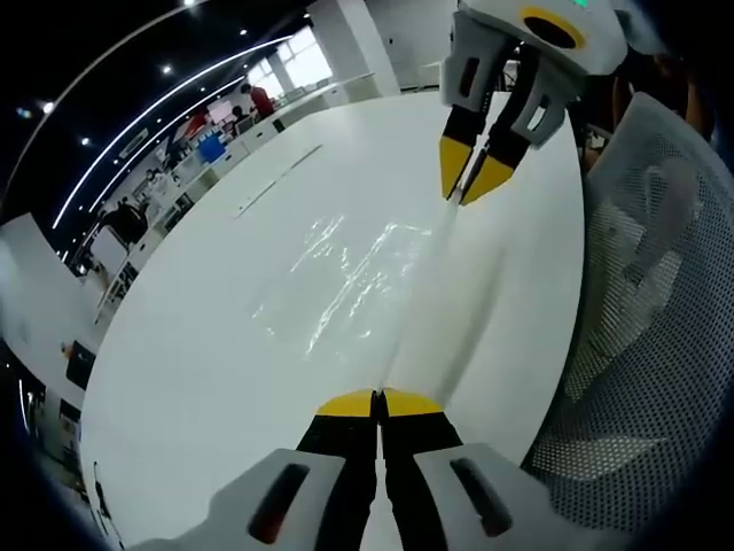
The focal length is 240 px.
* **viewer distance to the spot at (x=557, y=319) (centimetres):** 14.7
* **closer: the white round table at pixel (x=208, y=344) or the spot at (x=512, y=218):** spot at (x=512, y=218)
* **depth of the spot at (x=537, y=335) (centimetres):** 14.8
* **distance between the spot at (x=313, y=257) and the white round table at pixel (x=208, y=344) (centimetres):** 18.6
